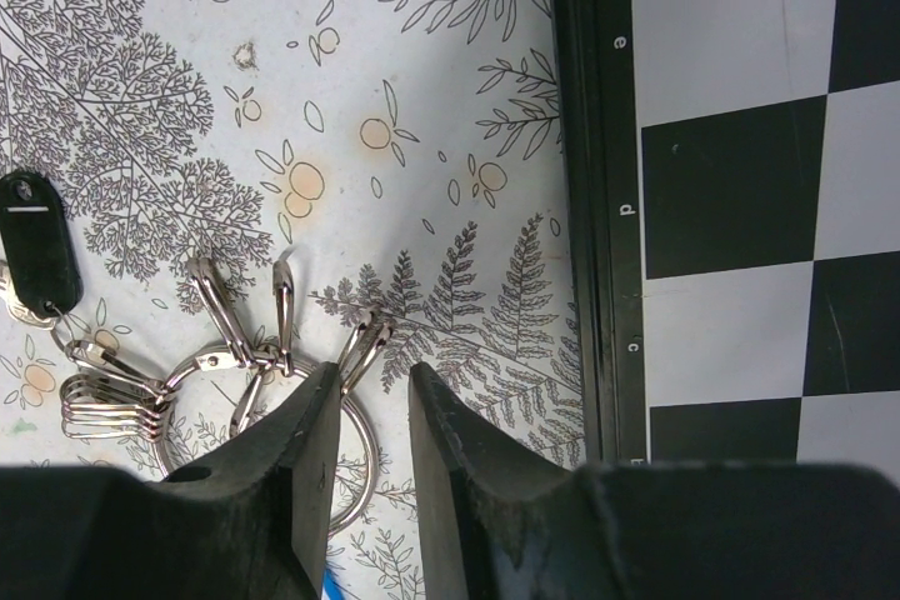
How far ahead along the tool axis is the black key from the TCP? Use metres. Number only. 0.05
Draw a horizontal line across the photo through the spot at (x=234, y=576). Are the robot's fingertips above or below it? above
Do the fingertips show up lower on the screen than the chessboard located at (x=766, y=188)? yes
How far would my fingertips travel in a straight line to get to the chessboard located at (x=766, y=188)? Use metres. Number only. 0.10
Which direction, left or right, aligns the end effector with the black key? left
